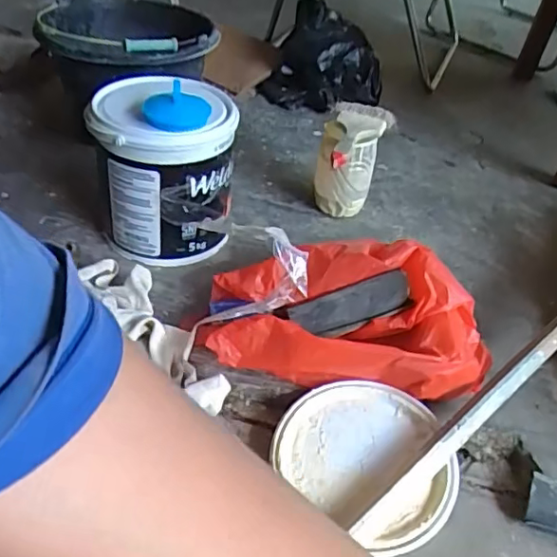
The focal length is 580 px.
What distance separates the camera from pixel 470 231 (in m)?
0.889

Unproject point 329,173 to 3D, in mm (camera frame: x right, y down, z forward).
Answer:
(74, -152, 830)

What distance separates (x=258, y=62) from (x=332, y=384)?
0.824 meters

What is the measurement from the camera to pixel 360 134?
784mm

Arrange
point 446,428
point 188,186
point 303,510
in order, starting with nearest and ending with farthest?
1. point 303,510
2. point 446,428
3. point 188,186

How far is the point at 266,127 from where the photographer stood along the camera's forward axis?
3.689 feet

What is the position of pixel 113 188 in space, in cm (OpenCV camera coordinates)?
(-20.3, -11.1, 71.5)

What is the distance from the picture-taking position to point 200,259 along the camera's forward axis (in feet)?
2.613

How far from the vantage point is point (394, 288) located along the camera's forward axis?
653 millimetres

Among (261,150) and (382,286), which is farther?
(261,150)

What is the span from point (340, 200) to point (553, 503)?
48.2 cm

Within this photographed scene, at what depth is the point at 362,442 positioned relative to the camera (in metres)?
0.588

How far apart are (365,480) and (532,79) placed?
112.8 cm

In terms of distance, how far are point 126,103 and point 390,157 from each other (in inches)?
19.46

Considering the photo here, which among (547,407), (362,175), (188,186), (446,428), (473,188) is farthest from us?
(473,188)

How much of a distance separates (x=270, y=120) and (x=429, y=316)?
25.41 inches

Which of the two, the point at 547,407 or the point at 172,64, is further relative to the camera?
the point at 172,64

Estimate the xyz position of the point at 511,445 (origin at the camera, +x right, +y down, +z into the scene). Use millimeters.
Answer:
(244, 174, 601)

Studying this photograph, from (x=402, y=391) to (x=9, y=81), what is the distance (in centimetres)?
100.7

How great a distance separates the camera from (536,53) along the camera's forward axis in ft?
4.174

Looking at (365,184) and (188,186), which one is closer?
(188,186)

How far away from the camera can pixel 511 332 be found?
0.724 m

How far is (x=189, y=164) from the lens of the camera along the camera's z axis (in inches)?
26.98
